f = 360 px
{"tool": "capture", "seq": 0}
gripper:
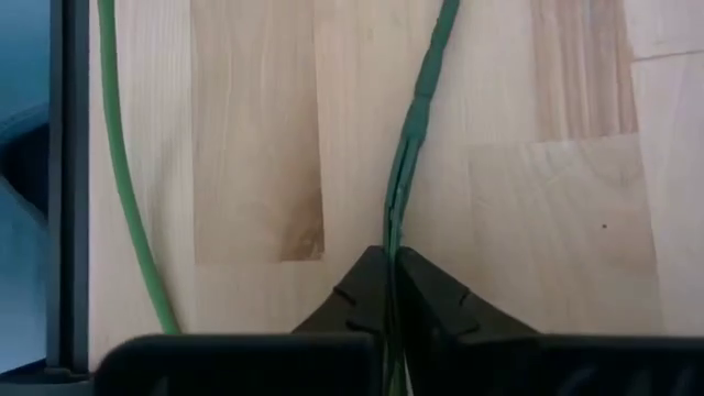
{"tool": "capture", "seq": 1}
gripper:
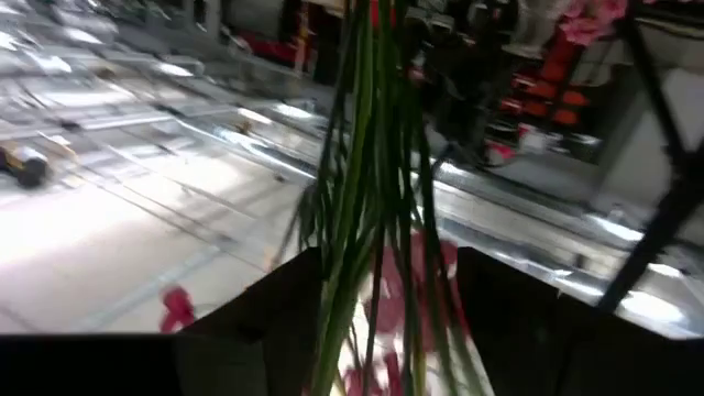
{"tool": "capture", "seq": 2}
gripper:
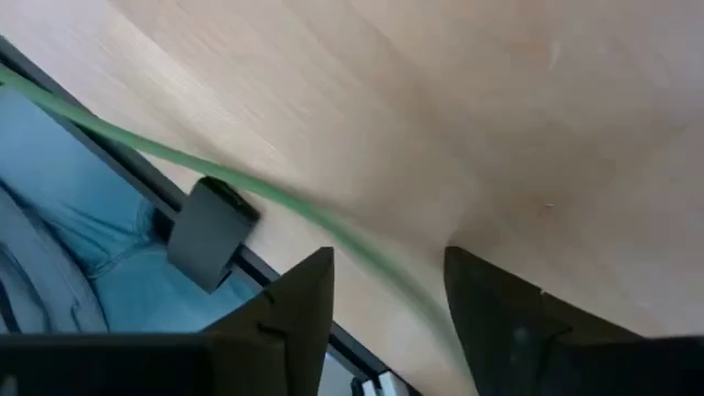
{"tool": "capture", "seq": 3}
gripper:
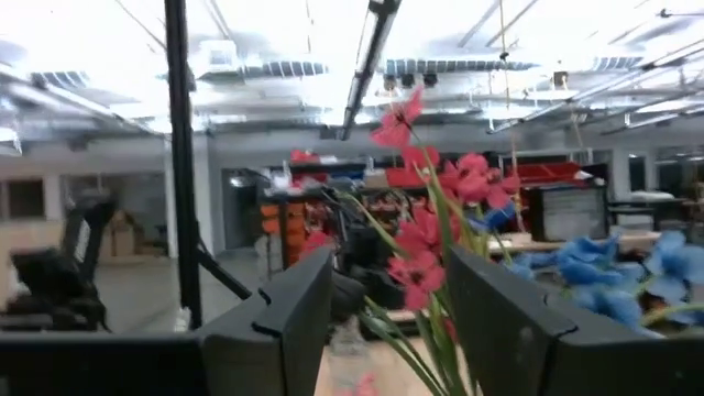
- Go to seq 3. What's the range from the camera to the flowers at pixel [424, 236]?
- 22.7 centimetres
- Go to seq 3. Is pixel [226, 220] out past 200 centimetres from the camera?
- yes
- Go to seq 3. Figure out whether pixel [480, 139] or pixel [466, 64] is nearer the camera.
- pixel [466, 64]
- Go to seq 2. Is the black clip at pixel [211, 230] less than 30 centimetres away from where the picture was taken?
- yes
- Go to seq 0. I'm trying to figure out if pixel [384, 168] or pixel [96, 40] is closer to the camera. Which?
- pixel [384, 168]
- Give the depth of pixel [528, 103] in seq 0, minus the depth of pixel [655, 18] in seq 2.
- 2.9 centimetres
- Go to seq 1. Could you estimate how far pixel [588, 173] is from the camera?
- 479.3 centimetres
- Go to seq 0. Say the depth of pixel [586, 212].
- 9.4 centimetres
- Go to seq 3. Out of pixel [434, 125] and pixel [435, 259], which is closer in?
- pixel [435, 259]
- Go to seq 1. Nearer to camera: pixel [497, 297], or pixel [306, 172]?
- pixel [497, 297]
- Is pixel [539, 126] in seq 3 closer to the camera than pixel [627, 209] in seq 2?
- no
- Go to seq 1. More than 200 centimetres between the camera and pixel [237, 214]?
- yes
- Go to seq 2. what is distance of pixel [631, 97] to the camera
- 7.5 centimetres
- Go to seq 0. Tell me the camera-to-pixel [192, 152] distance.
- 11.4 centimetres
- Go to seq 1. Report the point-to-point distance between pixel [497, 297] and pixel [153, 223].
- 370.7 centimetres
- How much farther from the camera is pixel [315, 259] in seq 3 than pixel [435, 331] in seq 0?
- 3.0 centimetres
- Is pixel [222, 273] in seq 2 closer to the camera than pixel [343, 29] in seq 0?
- no
